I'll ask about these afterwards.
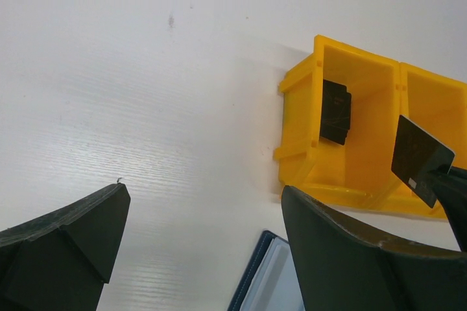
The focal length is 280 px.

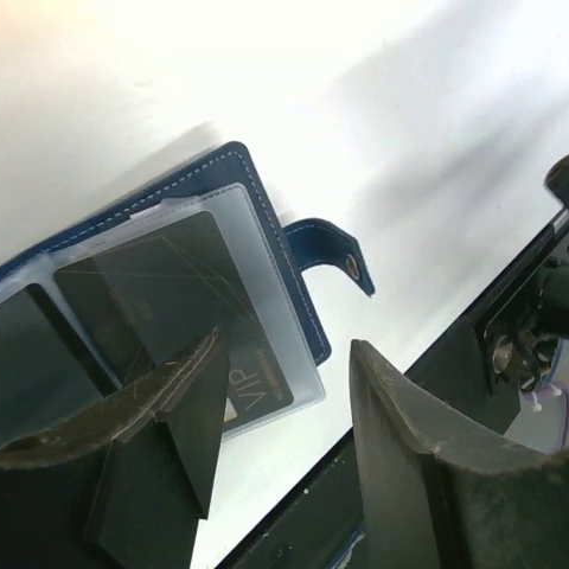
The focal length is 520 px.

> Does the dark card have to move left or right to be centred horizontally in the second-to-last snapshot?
left
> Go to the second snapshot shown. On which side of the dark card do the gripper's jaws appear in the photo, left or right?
right
